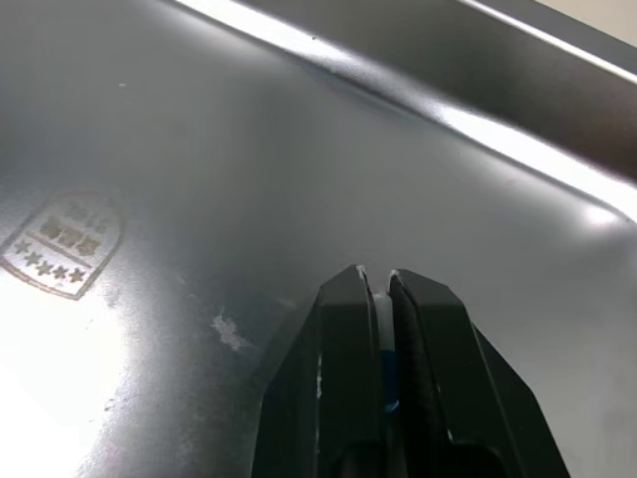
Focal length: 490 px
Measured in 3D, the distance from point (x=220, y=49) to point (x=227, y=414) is 93 millimetres.
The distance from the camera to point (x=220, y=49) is 133 millimetres.
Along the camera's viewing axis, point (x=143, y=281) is 102 millimetres out.
